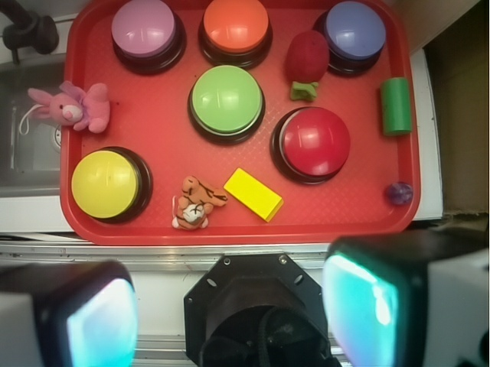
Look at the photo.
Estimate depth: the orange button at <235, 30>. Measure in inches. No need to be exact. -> 10in
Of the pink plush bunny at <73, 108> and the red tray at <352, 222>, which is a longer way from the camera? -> the red tray
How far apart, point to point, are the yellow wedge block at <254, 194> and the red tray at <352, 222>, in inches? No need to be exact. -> 5in
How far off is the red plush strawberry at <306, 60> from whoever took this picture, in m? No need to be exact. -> 0.25m
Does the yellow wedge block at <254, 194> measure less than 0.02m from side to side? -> no
